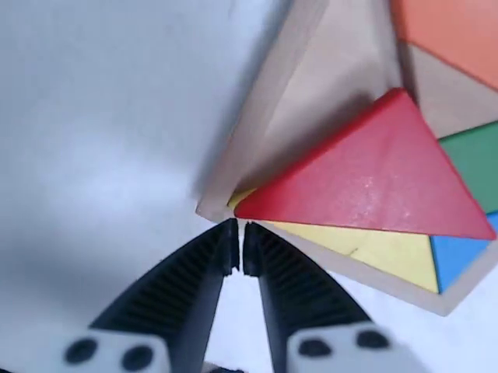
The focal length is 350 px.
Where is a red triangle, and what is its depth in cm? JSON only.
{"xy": [383, 175], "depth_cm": 13.1}
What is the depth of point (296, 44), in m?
0.12
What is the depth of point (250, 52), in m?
0.12
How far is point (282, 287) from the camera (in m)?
0.10
